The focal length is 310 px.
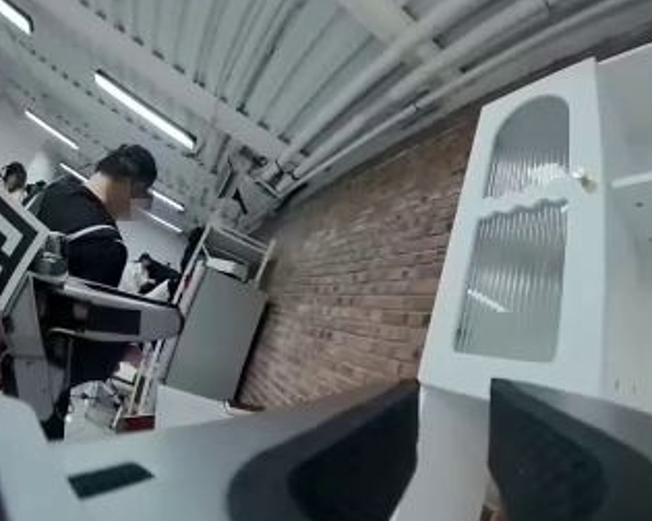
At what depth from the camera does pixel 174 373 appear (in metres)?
2.305

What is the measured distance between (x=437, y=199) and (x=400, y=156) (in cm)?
64.0

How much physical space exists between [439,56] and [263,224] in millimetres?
3750

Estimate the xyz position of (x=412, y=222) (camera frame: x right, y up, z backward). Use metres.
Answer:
(0.370, 0.166, -1.331)

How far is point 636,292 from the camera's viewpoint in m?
0.343

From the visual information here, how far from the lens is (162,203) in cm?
629.6

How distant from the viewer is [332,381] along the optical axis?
4.596 feet

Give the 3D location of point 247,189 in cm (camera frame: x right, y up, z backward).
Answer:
(-93.2, 80.4, -377.9)

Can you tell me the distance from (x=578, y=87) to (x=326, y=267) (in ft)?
5.536

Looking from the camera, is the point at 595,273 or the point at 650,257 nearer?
the point at 595,273

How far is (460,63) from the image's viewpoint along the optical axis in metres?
1.123

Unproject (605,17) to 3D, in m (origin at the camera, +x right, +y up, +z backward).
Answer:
(0.921, 0.903, -0.618)

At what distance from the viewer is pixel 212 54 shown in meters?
2.437

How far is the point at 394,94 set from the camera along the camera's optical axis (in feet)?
4.872

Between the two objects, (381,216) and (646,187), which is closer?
(646,187)

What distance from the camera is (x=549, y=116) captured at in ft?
1.467

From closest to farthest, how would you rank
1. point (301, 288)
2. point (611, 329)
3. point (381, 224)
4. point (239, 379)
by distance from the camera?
point (611, 329) < point (381, 224) < point (301, 288) < point (239, 379)

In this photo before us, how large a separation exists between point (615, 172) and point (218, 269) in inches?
99.06

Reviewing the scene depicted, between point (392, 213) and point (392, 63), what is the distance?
2.445 feet

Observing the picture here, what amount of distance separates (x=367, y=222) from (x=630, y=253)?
143.7 centimetres

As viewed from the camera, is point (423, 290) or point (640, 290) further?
point (423, 290)

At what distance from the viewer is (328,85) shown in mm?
2207

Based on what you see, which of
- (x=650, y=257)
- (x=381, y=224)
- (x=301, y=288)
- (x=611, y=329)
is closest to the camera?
(x=611, y=329)
